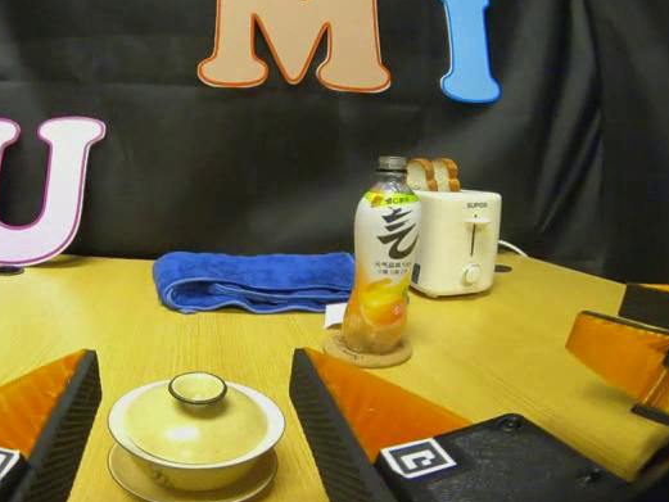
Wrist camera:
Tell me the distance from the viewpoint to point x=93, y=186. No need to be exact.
63 centimeters.
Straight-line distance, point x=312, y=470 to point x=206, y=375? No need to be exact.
10 centimeters.
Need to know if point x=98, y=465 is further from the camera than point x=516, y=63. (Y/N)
N.
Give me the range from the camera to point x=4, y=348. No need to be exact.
28 centimeters.
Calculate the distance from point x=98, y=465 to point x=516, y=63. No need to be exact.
102 centimeters.
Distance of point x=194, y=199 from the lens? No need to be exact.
68 centimeters.
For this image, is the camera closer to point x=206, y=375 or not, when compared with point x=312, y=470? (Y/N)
Y.
